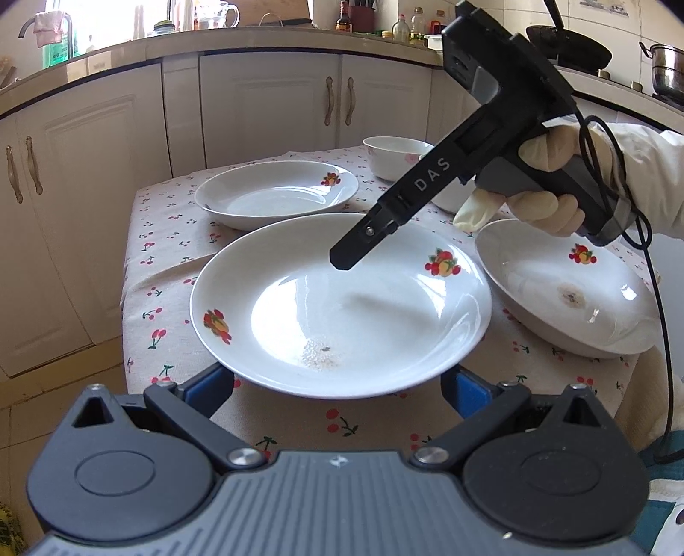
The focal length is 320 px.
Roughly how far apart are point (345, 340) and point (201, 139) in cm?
68.6

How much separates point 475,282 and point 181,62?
0.732m

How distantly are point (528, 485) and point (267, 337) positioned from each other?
0.501ft

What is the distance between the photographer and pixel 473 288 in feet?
0.568

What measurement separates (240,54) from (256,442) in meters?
0.775

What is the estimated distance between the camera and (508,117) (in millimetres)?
123

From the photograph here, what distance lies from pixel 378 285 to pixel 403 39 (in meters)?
1.220

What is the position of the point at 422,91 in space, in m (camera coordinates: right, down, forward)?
(0.279, -0.659, 0.900)

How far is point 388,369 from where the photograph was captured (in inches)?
6.25

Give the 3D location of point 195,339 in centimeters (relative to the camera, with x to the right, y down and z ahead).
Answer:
(-9.2, 3.4, 18.9)

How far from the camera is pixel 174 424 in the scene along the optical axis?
0.239 feet

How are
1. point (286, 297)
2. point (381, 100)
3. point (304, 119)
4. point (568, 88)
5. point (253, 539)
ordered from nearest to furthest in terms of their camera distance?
point (253, 539) → point (568, 88) → point (286, 297) → point (304, 119) → point (381, 100)

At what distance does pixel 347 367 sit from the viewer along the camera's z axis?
0.159 meters

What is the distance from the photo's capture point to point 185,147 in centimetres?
63.2

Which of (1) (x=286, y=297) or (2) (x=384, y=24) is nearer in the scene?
(1) (x=286, y=297)

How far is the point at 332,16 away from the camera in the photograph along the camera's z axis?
97.7 centimetres

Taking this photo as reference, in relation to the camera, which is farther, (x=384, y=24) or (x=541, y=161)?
(x=384, y=24)

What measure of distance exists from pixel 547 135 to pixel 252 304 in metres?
0.203

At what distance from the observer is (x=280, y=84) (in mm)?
670

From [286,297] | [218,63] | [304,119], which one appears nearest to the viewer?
[286,297]

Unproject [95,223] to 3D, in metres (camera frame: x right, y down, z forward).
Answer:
(-0.578, -0.151, 0.585)

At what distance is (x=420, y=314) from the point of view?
185 millimetres

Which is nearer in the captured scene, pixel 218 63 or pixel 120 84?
pixel 120 84
